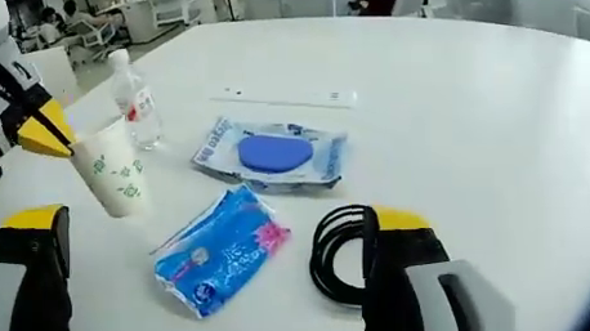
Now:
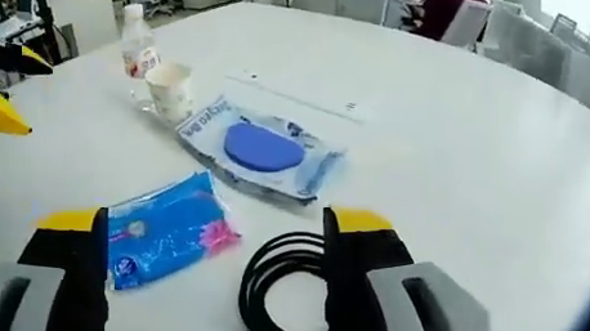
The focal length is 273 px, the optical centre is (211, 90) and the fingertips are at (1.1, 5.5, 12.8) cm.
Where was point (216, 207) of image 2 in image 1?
[262, 213]
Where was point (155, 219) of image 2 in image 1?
[212, 242]
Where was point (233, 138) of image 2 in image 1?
[246, 151]
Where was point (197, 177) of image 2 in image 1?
[234, 193]
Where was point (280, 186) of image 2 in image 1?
[304, 178]
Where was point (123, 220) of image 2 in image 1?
[186, 253]
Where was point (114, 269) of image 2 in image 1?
[193, 299]
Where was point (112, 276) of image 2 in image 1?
[195, 305]
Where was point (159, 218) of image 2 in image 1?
[215, 239]
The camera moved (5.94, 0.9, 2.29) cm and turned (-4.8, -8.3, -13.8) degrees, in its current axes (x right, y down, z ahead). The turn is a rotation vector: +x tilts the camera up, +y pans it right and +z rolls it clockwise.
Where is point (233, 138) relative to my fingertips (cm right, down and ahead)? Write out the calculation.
Same point in image 1: (246, 151)
Lens distortion: small
Corrected for the turn = (246, 151) rotated by (4.8, 8.3, 13.8) degrees = (273, 140)
Shift in x = 273 - 233 = 40 px
Pixels from centre = 273 - 211 = 62 px
Depth = (focal length × move right - pixels from centre × move ahead) / shift = (273 × 5.94 - 62 × 2.29) / 40 = (1621.62 - 141.98) / 40 = 1479.64 / 40 = 37.0 cm
Right of the camera ≈ 3.1 cm
Down from the camera ≈ 6.6 cm
Offset = (right, down, depth) - fingertips = (3.1, 6.6, 37.0) - (1.1, 5.5, 12.8) = (2.0, 1.1, 24.2) cm
If I closed now, would that point be between the fingertips? no
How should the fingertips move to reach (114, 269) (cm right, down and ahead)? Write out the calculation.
Same point in image 1: (193, 299)
Lens distortion: too large to triangulate
Depth ≈ 20.1 cm
Right of the camera ≈ -9.0 cm
Down from the camera ≈ 16.7 cm
Offset = (right, down, depth) - fingertips = (-9.0, 16.7, 20.1) - (1.1, 5.5, 12.8) = (-10.1, 11.2, 7.3) cm
If I closed now, would that point be between the fingertips? no
